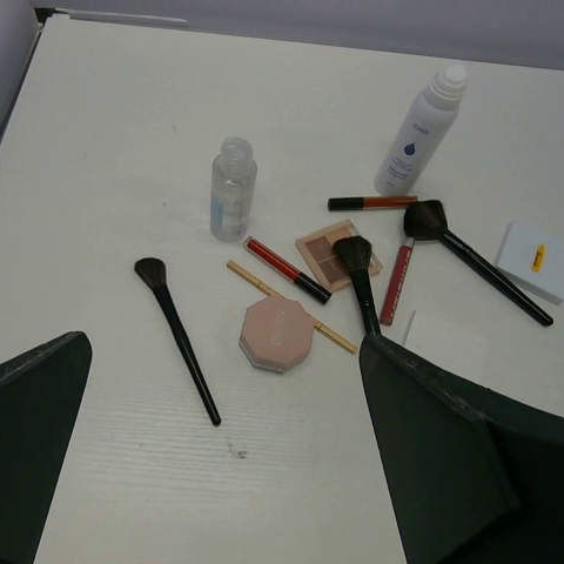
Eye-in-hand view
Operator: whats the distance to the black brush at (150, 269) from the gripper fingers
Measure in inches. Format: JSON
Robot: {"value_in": 12.1}
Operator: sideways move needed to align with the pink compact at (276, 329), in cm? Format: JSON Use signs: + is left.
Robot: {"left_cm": -3.5}
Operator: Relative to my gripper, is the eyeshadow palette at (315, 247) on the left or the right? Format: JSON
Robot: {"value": "right"}
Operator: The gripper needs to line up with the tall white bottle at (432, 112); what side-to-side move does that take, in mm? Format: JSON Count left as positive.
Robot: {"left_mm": -178}
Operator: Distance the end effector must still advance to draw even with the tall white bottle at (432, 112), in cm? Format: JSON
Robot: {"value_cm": 30.9}
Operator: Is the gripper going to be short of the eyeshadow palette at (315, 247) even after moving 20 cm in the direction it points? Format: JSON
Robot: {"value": true}
